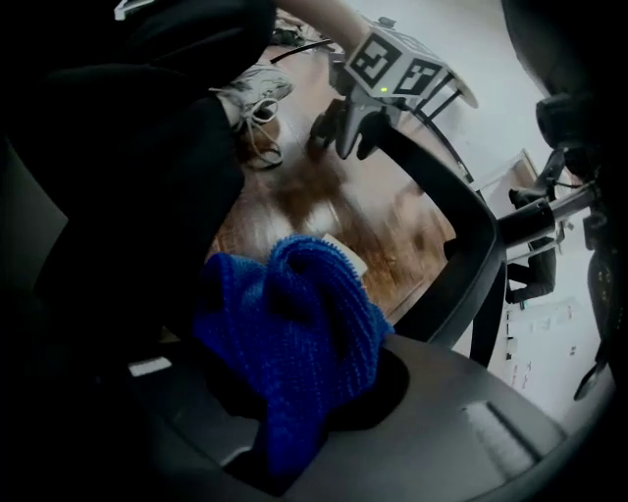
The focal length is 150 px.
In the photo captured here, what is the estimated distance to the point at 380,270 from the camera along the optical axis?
0.228 metres

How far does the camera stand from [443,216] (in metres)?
0.419

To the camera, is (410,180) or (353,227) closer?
(353,227)

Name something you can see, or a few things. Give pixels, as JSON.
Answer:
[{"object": "bunched blue cloth", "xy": [295, 343]}]

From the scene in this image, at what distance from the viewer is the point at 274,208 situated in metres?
0.192

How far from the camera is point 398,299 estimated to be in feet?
0.738

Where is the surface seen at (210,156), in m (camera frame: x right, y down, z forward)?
(-0.104, -0.092, 0.120)

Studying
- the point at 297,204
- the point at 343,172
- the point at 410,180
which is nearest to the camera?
the point at 297,204

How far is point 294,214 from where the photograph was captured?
20.1 centimetres

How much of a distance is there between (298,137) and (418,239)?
345 mm

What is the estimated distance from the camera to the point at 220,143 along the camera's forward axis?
12.7 cm

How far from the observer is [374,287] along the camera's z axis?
213 millimetres

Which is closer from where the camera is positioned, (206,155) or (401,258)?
(206,155)

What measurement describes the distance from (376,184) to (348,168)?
7.3 centimetres

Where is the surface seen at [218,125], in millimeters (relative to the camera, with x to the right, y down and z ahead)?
(-105, -135, 120)

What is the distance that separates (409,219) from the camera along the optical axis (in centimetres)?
31.2

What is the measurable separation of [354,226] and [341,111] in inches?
7.19

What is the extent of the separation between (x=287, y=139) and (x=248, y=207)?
172mm
